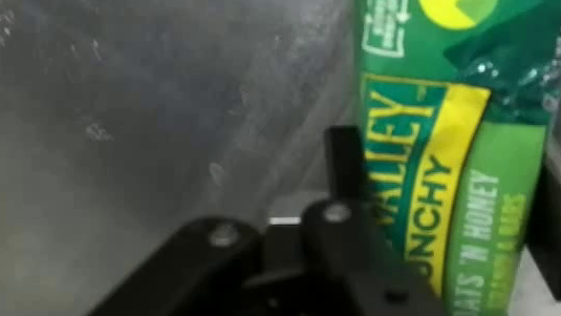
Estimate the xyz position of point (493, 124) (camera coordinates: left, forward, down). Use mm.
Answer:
(-39, 141, -6)

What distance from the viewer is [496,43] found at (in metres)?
0.135

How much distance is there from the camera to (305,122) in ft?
1.131

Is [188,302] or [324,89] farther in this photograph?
[324,89]

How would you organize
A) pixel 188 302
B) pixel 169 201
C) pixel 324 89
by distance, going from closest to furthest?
pixel 188 302 → pixel 324 89 → pixel 169 201

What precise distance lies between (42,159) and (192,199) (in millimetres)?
77

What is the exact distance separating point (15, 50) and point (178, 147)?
0.092m

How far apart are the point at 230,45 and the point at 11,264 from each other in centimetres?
15.7

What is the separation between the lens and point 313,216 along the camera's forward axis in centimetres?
12.7

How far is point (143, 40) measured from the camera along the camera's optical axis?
0.353 meters

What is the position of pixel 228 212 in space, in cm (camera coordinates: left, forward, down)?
(2.4, 36.0, 2.5)

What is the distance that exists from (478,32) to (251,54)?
217mm

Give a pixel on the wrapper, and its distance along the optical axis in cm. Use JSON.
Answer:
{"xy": [459, 127], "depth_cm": 14.2}

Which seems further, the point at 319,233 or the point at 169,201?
the point at 169,201

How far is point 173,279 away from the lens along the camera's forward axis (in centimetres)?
11.3

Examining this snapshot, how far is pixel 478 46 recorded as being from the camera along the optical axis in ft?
0.444

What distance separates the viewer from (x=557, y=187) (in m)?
0.142

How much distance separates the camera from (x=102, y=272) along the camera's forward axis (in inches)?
14.95
